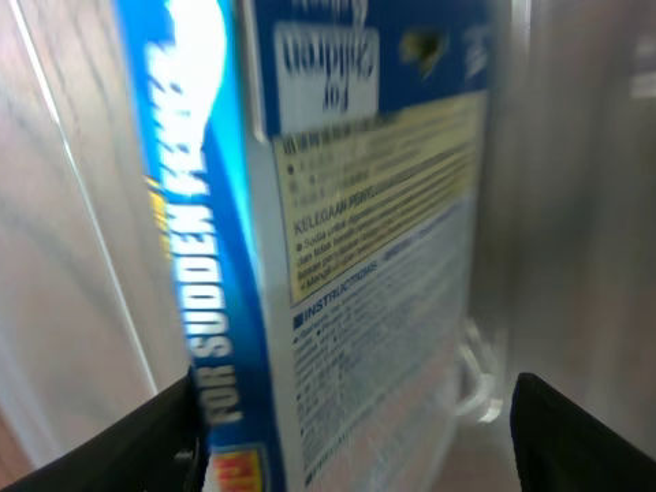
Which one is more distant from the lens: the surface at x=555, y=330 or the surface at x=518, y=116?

The surface at x=555, y=330.

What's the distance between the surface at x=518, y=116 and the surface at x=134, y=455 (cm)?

15 cm.

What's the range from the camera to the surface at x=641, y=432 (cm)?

21 cm.

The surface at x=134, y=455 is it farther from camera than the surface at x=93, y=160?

No.

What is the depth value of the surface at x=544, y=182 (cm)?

16 cm.

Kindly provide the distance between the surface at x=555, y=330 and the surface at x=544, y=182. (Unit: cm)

7 cm.

